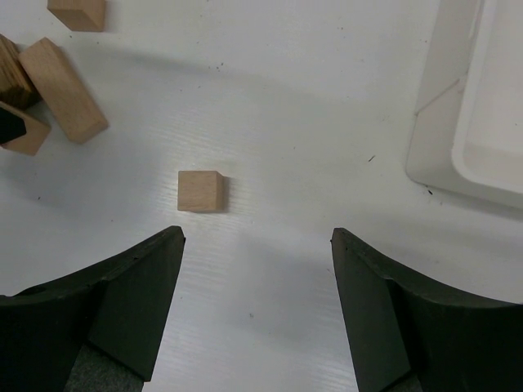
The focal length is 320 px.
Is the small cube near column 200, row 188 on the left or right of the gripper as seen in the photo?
left
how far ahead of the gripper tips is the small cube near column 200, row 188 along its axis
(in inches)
2.9 inches
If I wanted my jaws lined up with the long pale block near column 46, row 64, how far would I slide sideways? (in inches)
7.1 inches left
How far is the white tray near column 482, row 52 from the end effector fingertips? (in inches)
6.2 inches
